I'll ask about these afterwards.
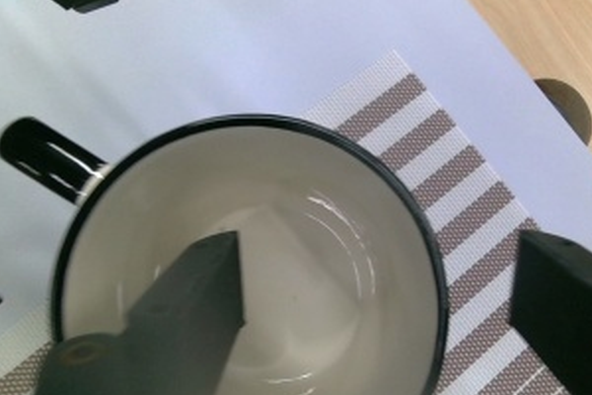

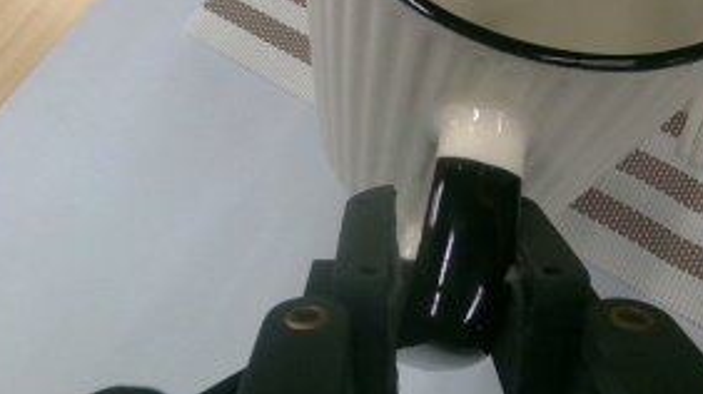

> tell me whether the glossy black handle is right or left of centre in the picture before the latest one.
left
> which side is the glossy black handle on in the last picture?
right
